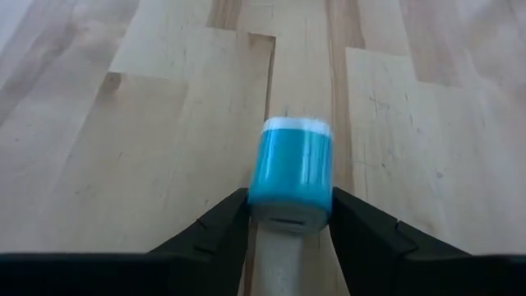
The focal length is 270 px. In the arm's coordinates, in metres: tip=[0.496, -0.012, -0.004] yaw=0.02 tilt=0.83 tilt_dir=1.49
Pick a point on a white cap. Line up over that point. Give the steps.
White cap: at (297, 125)
Where the gripper would land: (289, 197)
Offset right in the picture ≈ -0.001 m
Offset up in the picture ≈ 0.019 m
Picture right, in the arm's axes = (cos(yaw), sin(yaw)) = (cos(0.02), sin(0.02)) = (1.000, 0.020)
Picture up, in the arm's axes = (-sin(yaw), cos(yaw)) = (-0.020, 1.000)
Move = offset right * picture right + offset up * picture up = -0.001 * (1.000, 0.020) + 0.019 * (-0.020, 1.000) = (-0.001, 0.019) m
Goal = tip + move = (0.496, -0.012) + (-0.001, 0.019) = (0.495, 0.007) m
Length of the move = sqrt((-0.001)^2 + 0.019^2) = 0.019 m
Lined up before the move (within 0.02 m)? 0.019 < 0.02, so yes
